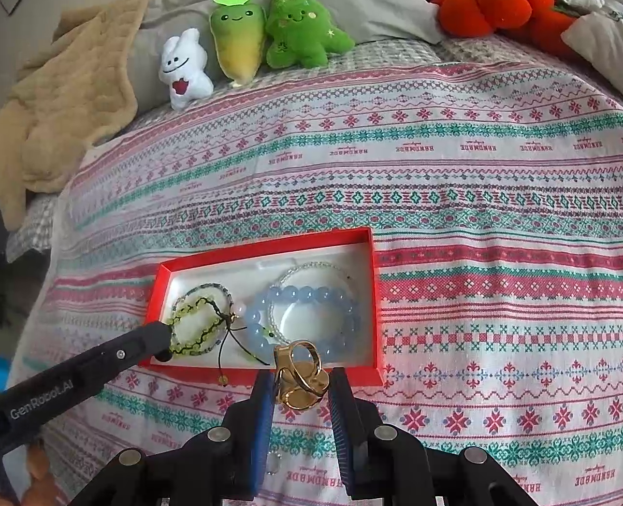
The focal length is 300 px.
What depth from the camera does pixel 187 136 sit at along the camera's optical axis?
1.357 ft

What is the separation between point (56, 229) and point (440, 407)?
2.829 feet

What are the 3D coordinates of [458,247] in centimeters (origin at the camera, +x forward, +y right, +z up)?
(21.6, 11.6, 0.8)

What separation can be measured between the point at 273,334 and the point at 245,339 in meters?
0.020

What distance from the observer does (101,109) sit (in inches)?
23.88

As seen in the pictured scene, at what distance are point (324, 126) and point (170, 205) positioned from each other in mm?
213

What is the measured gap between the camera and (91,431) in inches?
8.30

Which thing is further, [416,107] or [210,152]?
[210,152]

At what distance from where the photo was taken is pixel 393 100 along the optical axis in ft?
1.054

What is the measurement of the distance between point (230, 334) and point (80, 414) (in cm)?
23.6

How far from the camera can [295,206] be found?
284 millimetres

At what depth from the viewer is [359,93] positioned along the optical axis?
1.117 ft

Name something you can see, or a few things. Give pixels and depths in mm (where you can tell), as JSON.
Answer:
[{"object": "gold ring", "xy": [301, 379]}, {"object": "box", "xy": [369, 300], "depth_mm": 178}, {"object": "tan blanket", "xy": [60, 101]}]

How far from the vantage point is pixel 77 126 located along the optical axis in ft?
2.040

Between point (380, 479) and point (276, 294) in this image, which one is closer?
point (380, 479)

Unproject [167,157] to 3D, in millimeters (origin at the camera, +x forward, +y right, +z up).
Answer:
(416, -221, 158)

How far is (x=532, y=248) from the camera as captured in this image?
19.8cm

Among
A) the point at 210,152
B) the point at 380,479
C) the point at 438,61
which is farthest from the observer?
the point at 438,61
